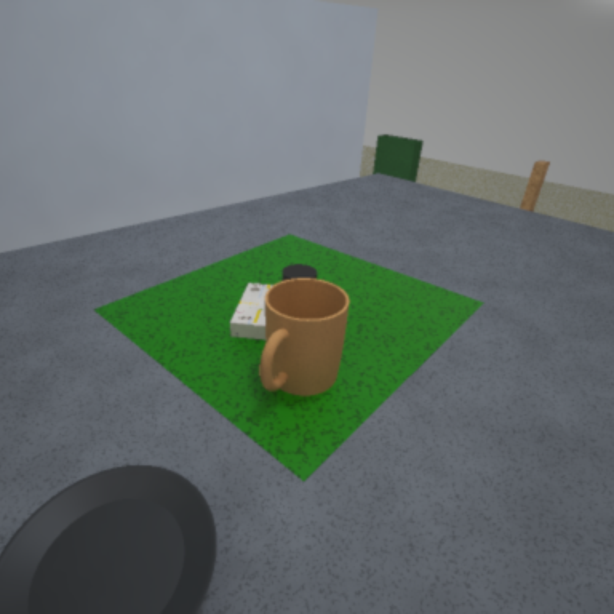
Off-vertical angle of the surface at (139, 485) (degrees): 65 deg
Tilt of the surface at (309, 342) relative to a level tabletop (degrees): 89 deg
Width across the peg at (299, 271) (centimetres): 4.2 centimeters
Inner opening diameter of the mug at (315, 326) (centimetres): 7.2 centimeters
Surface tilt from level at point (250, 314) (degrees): 0 deg
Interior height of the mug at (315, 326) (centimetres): 8.0 centimeters
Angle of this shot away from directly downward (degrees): 59 deg
